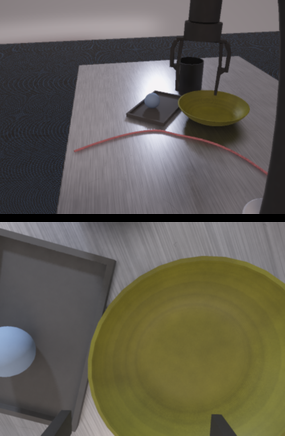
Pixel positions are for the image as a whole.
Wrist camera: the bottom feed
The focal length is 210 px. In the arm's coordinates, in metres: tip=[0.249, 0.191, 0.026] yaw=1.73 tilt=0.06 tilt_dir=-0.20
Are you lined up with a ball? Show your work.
Ball: pixel (15, 351)
Where the gripper would land: (143, 376)
Gap right in the image ~ -0.099 m
Gap up in the image ~ 0.031 m
Image right, in the arm's axes = (cos(yaw), sin(yaw)) = (cos(1.73), sin(1.73)) = (-0.159, 0.987)
Image up, in the arm's axes = (-sin(yaw), cos(yaw)) = (-0.987, -0.159)
Move = gap right * image right + gap up * image up = -0.099 * (-0.159, 0.987) + 0.031 * (-0.987, -0.159) = (-0.015, -0.103) m
Target = tip + move = (0.249, 0.191) + (-0.015, -0.103) = (0.234, 0.088) m
Length of the move = sqrt((-0.015)**2 + (-0.103)**2) = 0.104 m
Lined up (within 0.02 m)? 0.104 >= 0.02, so no
